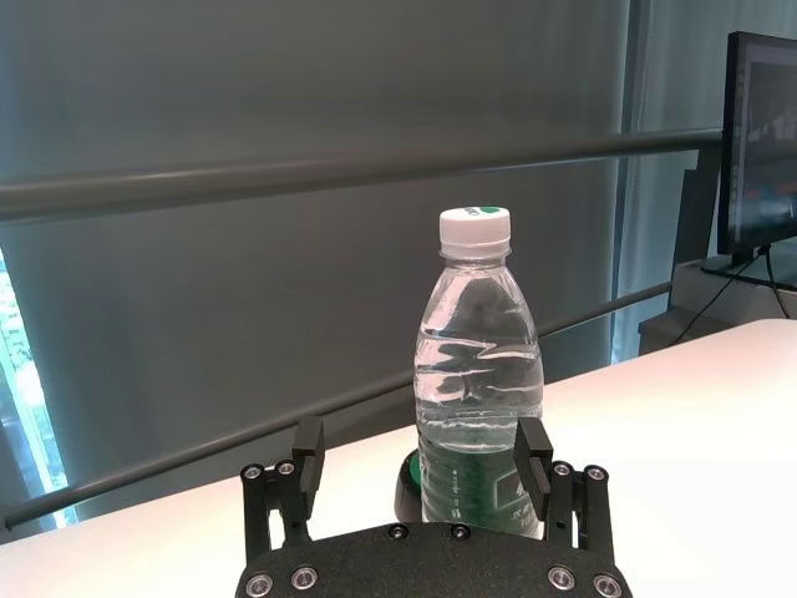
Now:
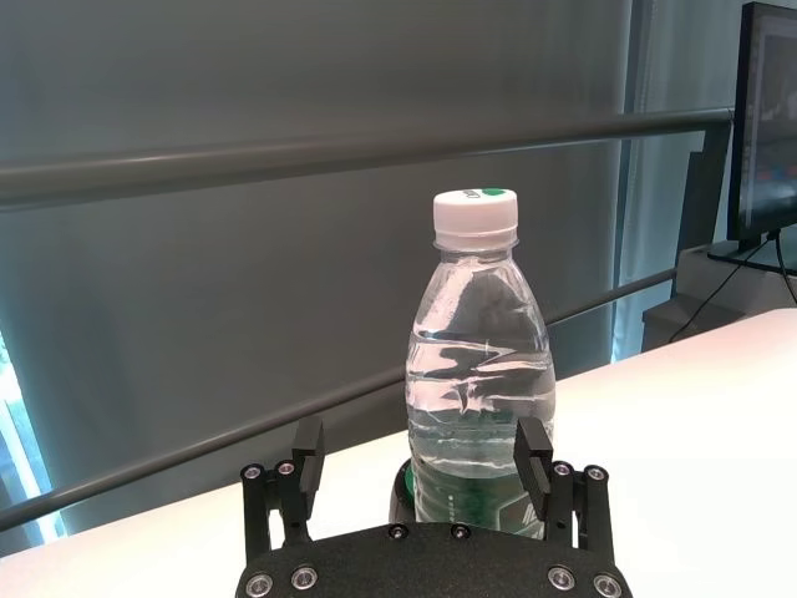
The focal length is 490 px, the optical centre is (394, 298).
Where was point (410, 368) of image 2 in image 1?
[418, 362]
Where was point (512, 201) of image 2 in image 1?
[506, 217]
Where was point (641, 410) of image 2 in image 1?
[631, 412]
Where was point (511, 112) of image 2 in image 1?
[511, 130]
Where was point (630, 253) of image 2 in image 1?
[627, 266]
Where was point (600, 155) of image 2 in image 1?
[598, 171]
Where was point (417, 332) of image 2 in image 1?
[424, 330]
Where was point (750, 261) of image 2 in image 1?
[742, 274]
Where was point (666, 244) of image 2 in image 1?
[663, 258]
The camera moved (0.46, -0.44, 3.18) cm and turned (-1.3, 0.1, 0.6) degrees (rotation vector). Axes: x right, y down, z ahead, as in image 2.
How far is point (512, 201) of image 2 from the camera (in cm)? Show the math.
In image 1: (506, 217)
Lens distortion: small
With the camera's turn undone = (506, 217) rotated by (1.3, -0.1, -0.6) degrees = (505, 204)
Disparity in x = 505 - 512 = -7 px, too small to triangulate
Depth by eye ≈ 17.7 cm
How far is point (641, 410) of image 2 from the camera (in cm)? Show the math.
In image 1: (631, 412)
Lens distortion: small
With the camera's turn undone = (631, 412) rotated by (1.3, -0.1, -0.6) degrees = (630, 398)
Disparity in y = 398 - 410 = -12 px
Pixels from centre = 398 - 298 = 100 px
Depth = (focal length × move down - pixels from centre × move ahead) / disparity = (490 × (-0.44) - 100 × 3.18) / (-12) = (-215.6 - 318) / (-12) = -533.6 / (-12) = 44.5 cm
